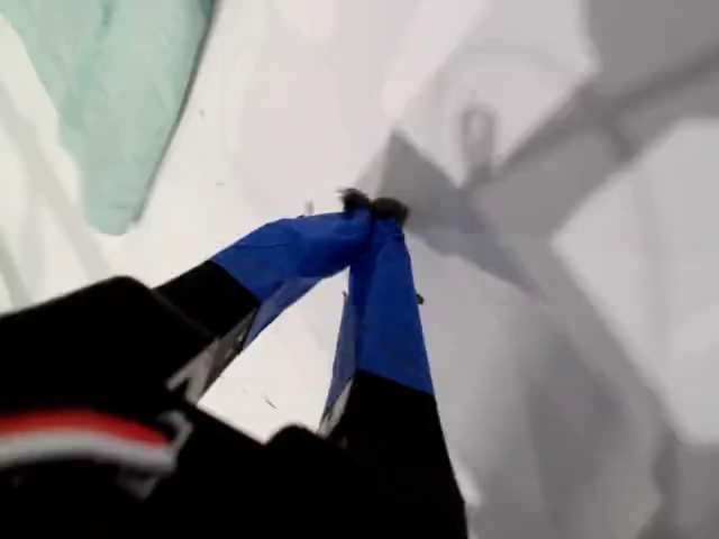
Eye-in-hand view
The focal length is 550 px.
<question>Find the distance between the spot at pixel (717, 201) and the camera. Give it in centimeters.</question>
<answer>11.4 cm</answer>
